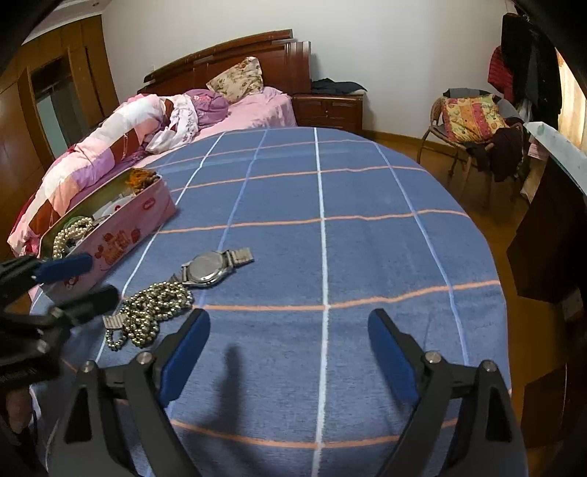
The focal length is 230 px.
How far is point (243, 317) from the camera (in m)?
0.15
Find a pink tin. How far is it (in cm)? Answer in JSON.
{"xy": [121, 235], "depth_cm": 19.7}
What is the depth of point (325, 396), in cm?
10.3
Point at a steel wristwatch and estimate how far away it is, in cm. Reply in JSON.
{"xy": [210, 269], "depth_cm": 17.3}
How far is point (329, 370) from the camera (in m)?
0.11
